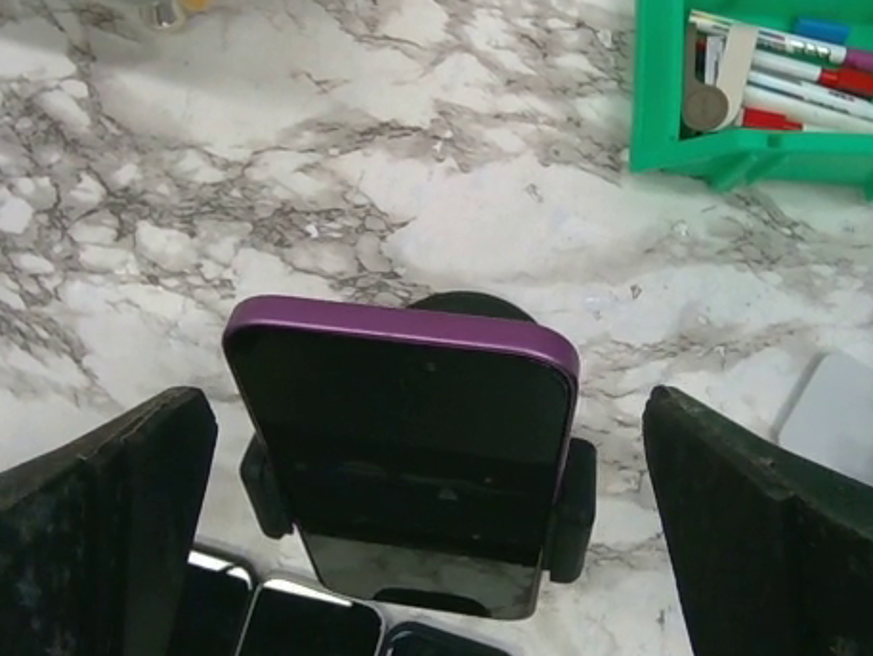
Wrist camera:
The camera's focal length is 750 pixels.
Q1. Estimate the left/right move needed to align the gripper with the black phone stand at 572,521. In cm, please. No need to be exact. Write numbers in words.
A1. Right three centimetres

